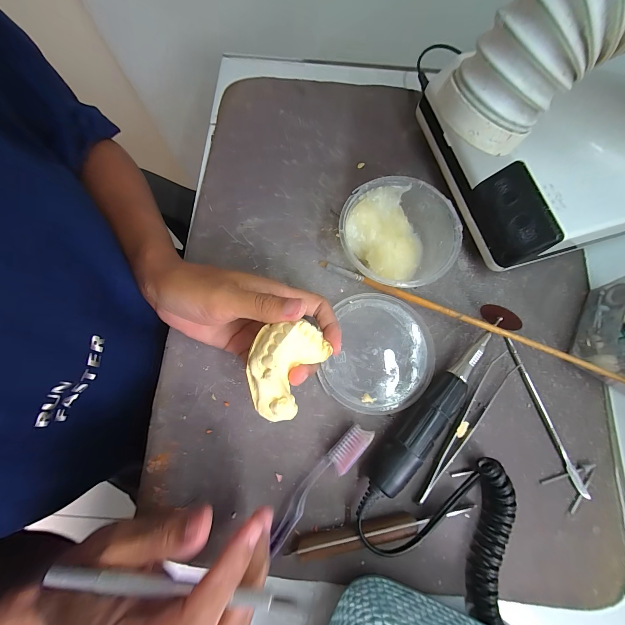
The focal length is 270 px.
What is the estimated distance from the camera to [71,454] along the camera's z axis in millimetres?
200

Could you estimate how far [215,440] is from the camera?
228 mm

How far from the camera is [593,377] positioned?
0.241 metres

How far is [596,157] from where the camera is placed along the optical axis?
21.3cm

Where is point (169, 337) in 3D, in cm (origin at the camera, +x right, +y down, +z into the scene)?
(-13.0, 2.3, 24.7)

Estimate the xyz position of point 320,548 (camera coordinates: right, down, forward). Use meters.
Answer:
(0.006, 0.172, 0.198)

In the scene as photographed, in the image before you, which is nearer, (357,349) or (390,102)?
(357,349)

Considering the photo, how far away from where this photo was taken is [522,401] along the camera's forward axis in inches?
9.33

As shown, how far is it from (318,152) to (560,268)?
276mm

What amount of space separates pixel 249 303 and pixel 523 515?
0.275 metres

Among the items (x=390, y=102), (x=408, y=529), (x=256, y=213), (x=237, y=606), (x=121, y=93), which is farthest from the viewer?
(x=121, y=93)

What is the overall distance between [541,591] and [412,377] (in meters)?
0.178

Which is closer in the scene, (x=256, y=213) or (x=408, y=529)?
(x=408, y=529)

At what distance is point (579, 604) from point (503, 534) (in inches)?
3.14

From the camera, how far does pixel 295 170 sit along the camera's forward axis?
0.955ft

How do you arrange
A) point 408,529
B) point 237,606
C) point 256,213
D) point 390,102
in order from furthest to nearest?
point 390,102, point 256,213, point 408,529, point 237,606

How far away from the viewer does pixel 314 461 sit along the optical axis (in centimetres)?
22.6

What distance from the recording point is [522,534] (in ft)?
0.709

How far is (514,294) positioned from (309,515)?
0.884 feet

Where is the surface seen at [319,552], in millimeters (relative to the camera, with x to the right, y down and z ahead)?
(5, 175, 198)

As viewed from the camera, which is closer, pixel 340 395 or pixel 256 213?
pixel 340 395

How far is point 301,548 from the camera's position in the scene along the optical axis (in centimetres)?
19.9

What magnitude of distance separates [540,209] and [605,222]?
47 mm
